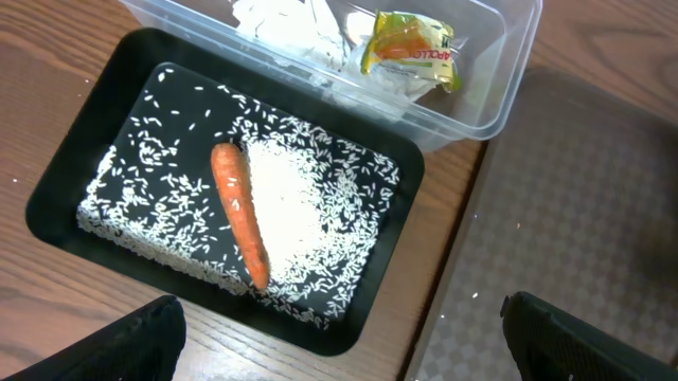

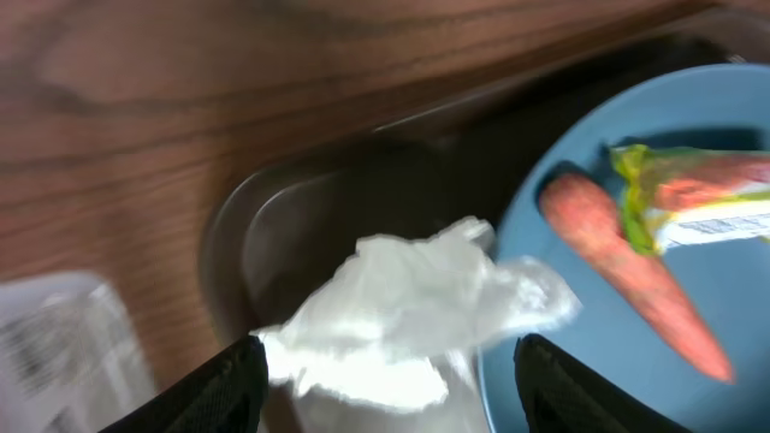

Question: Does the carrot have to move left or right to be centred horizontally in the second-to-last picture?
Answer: right

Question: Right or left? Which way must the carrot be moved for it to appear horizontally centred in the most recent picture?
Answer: left

